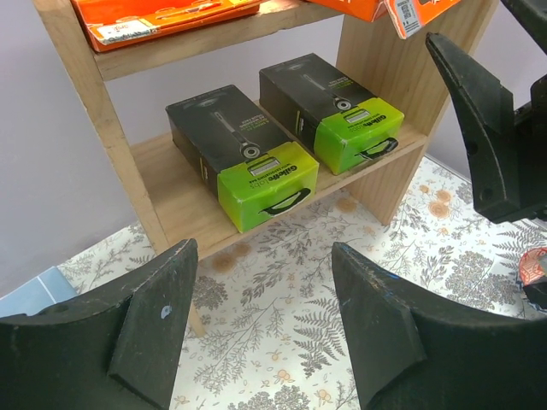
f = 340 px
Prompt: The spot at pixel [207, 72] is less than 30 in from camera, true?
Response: Yes

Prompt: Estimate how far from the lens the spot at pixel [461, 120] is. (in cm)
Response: About 21.3 cm

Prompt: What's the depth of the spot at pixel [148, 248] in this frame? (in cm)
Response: About 59.6 cm

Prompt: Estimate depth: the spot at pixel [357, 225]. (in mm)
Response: About 629 mm

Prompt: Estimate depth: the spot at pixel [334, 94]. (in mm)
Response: About 431 mm

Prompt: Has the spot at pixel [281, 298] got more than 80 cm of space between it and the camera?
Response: No

